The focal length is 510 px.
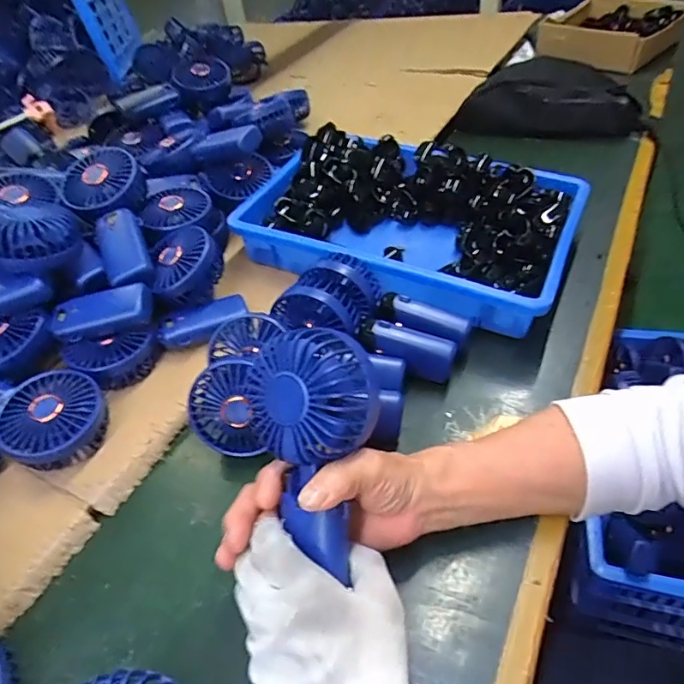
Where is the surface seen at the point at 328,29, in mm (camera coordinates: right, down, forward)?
(-29, -686, 1114)

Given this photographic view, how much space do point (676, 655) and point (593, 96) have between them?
0.823 metres

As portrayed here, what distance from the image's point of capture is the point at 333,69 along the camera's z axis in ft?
3.436

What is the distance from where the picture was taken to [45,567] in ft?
1.320

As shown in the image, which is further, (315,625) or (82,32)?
(82,32)

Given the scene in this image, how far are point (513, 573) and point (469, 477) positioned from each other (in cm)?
8.1

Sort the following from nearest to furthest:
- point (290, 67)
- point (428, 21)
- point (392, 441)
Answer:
point (392, 441) → point (290, 67) → point (428, 21)

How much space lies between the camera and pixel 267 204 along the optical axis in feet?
2.063

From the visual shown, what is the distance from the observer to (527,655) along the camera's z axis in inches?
13.19

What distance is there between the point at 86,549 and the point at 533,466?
1.195 ft

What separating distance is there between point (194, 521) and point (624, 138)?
31.69 inches

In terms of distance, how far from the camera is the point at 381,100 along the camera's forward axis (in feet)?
3.337

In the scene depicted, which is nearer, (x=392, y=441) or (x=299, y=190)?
(x=392, y=441)

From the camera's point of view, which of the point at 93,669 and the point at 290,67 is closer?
the point at 93,669

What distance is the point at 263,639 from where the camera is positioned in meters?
0.291

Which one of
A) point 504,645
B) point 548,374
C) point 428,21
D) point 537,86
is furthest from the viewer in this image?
point 428,21

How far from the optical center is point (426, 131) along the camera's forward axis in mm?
1045

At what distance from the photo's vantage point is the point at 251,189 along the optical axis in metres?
0.651

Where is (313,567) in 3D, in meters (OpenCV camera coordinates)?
(-0.017, 0.134, 0.301)

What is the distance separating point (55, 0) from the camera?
1.136 m

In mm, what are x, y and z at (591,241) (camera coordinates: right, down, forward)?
(304, -122, 616)

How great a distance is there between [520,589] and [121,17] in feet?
5.317

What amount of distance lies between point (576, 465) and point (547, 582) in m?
0.086
